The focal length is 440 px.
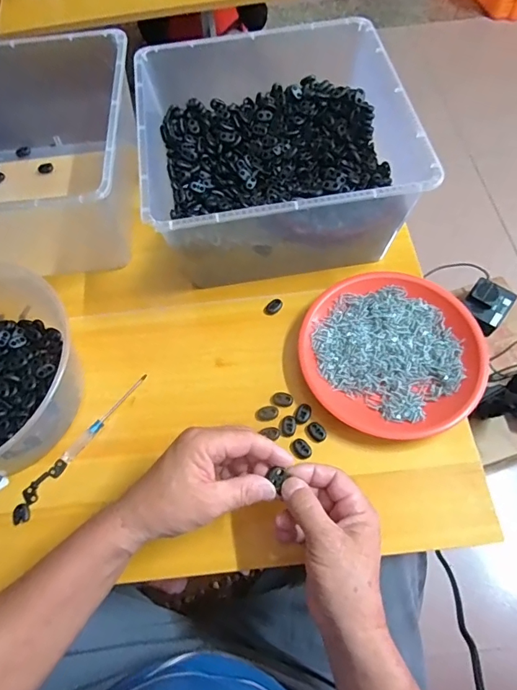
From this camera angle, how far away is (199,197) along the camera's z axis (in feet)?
1.900

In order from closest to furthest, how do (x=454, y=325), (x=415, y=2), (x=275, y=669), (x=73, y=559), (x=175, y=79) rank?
(x=73, y=559), (x=275, y=669), (x=454, y=325), (x=175, y=79), (x=415, y=2)

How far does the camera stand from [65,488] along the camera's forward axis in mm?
457

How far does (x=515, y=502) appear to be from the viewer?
36.46 inches

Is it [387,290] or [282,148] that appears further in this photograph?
[282,148]

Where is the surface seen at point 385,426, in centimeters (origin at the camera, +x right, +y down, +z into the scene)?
(13.0, 8.4, 45.7)

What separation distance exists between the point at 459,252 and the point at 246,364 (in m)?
1.036

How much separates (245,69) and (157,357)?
40.5 cm

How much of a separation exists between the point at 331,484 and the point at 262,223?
279 mm

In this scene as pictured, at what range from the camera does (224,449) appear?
360 mm

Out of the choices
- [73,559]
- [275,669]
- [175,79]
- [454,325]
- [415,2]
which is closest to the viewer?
[73,559]

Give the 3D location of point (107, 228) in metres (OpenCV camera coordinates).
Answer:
(-0.207, -0.159, 0.609)

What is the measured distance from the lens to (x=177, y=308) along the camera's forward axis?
550mm

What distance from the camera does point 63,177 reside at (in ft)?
2.172

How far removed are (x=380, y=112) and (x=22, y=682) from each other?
2.191 ft

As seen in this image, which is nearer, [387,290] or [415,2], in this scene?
[387,290]

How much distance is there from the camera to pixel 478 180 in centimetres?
128.6

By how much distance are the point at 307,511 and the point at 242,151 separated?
0.481 metres

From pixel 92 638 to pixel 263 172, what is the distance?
584 millimetres

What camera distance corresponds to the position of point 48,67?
2.239ft

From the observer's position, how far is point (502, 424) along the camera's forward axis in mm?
741

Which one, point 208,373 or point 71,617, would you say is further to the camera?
point 208,373

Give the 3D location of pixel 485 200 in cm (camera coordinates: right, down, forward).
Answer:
(64.5, -40.9, 126.0)
